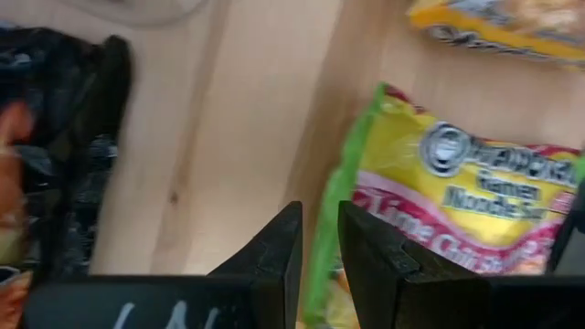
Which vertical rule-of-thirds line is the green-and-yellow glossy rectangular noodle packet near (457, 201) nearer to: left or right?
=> right
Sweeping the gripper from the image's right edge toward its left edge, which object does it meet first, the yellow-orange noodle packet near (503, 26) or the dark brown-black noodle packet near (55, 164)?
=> the yellow-orange noodle packet
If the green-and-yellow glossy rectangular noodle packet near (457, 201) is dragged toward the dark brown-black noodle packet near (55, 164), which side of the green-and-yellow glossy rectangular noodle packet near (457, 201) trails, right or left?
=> right
